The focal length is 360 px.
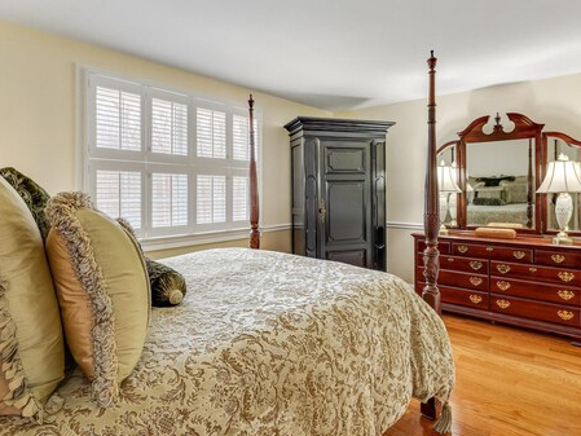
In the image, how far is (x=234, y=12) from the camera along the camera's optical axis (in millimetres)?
2177

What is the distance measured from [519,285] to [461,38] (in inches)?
83.8

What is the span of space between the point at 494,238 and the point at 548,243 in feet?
1.37

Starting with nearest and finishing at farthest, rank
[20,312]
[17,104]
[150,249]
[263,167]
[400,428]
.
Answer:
[20,312] → [400,428] → [17,104] → [150,249] → [263,167]

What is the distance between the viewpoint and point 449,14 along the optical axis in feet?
6.95

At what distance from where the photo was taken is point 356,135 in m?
3.83

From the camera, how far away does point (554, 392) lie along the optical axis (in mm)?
2182

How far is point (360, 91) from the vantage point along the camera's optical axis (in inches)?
150

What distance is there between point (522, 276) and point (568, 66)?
1.87 meters

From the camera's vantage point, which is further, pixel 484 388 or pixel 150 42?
pixel 150 42

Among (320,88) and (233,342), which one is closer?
(233,342)

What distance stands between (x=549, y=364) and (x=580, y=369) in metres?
0.19

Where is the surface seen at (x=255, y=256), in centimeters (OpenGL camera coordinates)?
(-21, -24, -235)

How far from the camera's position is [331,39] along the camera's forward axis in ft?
8.30

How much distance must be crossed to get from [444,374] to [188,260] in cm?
159

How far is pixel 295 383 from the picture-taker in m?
1.22

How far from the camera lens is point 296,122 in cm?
380

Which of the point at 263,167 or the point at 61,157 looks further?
the point at 263,167

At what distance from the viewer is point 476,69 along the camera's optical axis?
302 cm

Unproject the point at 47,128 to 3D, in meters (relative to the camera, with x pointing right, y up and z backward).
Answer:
(-1.70, 0.64, -2.66)

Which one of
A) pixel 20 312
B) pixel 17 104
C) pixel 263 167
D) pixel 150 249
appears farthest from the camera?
pixel 263 167

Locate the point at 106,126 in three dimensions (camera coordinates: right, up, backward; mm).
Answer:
(-1426, 731, -2920)

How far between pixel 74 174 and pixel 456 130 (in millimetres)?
3592
